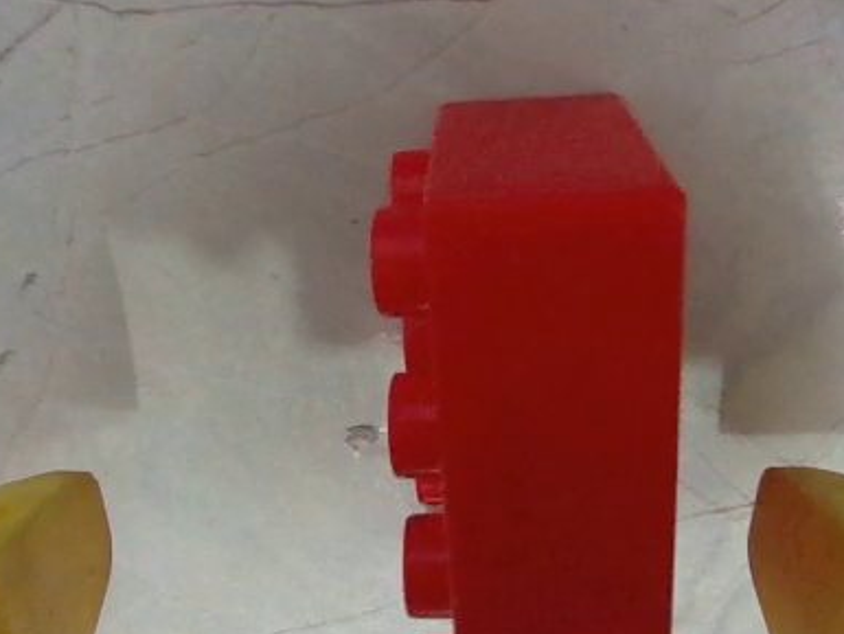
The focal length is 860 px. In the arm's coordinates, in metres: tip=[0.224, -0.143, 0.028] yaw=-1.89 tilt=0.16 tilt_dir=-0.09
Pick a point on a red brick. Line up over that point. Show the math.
Red brick: pixel (553, 389)
Where the gripper would land: (426, 517)
Offset right in the image ≈ 0.011 m
Offset up in the image ≈ 0.028 m
Image right, in the arm's axes = (cos(yaw), sin(yaw)) = (cos(-1.89), sin(-1.89)) = (-0.314, -0.949)
Image up, in the arm's axes = (-sin(yaw), cos(yaw)) = (0.949, -0.314)
Move = offset right · image right + offset up · image up = 0.011 · (-0.314, -0.949) + 0.028 · (0.949, -0.314) = (0.023, -0.019) m
Target = tip + move = (0.224, -0.143) + (0.023, -0.019) = (0.247, -0.162) m
Distance to move = √(0.023² + (-0.019)²) = 0.030 m
Lined up to begin with (within 0.02 m)? 0.030 ≥ 0.02, so no
